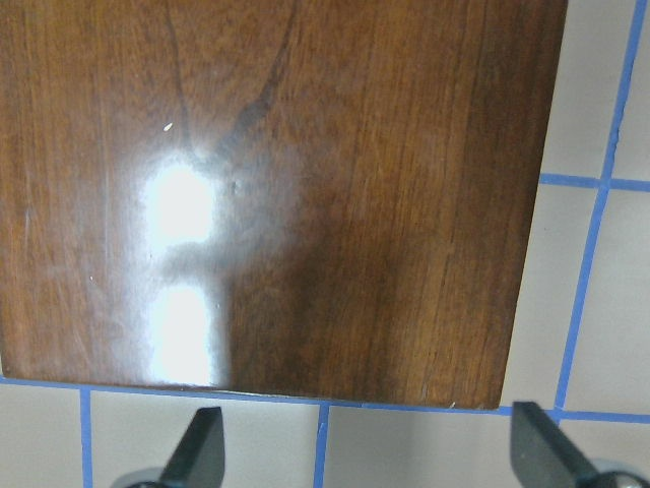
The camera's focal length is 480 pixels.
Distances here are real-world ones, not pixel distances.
- how far is it pixel [380, 371] to pixel [428, 349]
No need to be exact.
- Around 0.03 metres
- Which of pixel [428, 349] and pixel [237, 37] is at the greater distance from the camera?
- Pixel [428, 349]
- Does pixel [49, 149] sit beyond the 0.3 metres mark from the camera? (yes/no)
- No
